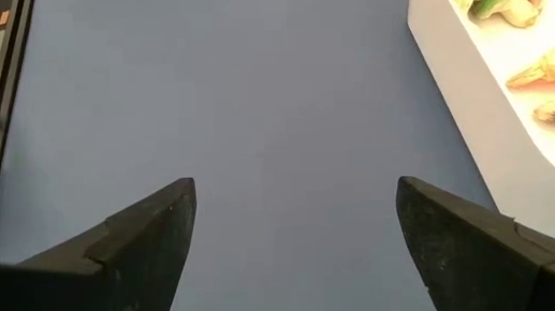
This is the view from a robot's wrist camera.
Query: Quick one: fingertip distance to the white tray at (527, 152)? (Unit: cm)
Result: About 10 cm.
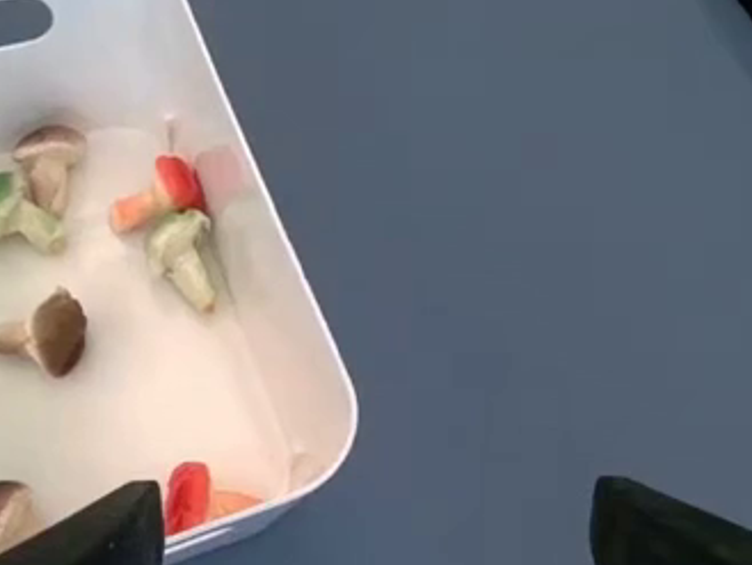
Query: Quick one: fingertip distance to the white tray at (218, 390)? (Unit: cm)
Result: About 17 cm.
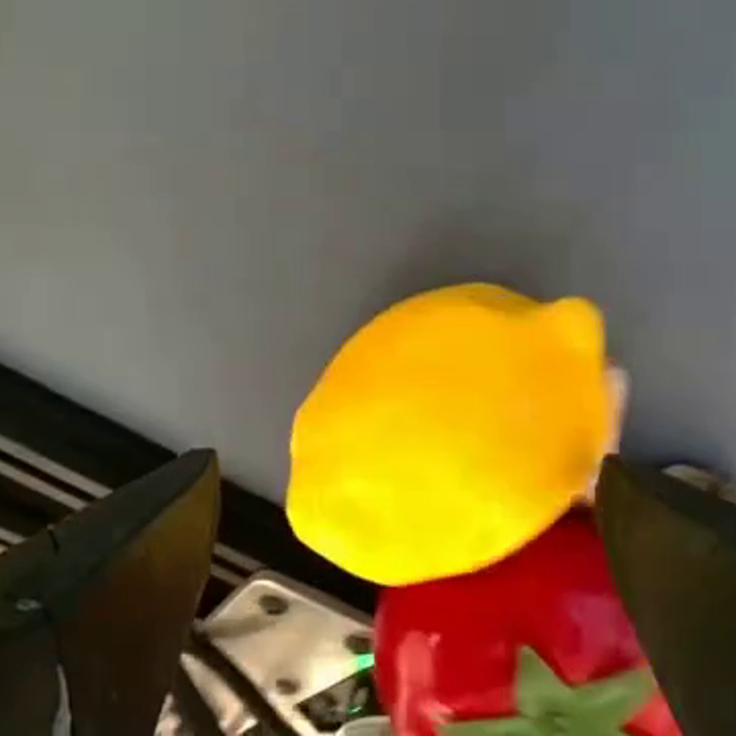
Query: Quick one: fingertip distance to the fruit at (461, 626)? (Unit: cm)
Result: About 4 cm.
